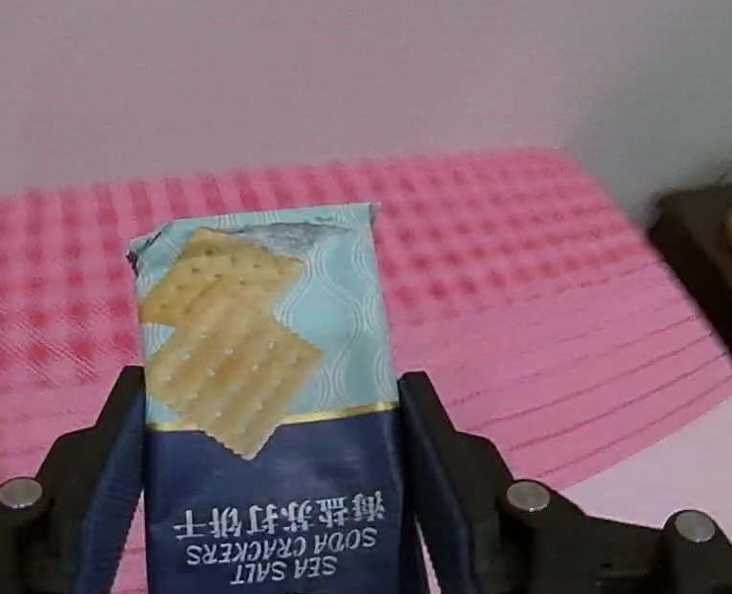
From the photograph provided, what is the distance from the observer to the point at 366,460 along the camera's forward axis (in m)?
0.11

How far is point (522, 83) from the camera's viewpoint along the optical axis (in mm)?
481

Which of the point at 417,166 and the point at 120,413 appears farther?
the point at 417,166

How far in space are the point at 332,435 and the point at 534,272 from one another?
15.00 inches

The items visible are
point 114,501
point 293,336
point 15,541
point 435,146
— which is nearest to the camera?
point 15,541

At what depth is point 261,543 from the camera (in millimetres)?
100

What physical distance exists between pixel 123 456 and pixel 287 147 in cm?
36.5

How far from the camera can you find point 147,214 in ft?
1.32

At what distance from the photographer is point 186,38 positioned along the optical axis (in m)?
0.33

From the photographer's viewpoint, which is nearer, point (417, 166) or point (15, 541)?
point (15, 541)

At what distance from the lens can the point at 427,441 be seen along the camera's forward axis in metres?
0.10

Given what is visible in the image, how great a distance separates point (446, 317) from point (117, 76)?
273mm

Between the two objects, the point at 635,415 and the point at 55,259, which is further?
the point at 635,415

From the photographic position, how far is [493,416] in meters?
0.36

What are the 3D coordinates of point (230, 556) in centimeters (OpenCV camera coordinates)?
(-2.3, 4.8, 9.9)

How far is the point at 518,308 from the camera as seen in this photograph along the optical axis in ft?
1.41

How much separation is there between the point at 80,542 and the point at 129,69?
0.33 m

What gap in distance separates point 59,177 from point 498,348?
0.33m

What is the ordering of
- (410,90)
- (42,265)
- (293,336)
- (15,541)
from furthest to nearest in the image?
1. (410,90)
2. (42,265)
3. (293,336)
4. (15,541)

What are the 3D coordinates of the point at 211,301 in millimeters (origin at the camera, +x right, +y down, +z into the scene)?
(-32, 1, 121)

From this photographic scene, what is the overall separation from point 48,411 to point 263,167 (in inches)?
9.59

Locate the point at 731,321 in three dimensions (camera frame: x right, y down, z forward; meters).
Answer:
(0.464, 0.045, 0.638)

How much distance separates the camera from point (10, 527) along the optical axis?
0.227ft
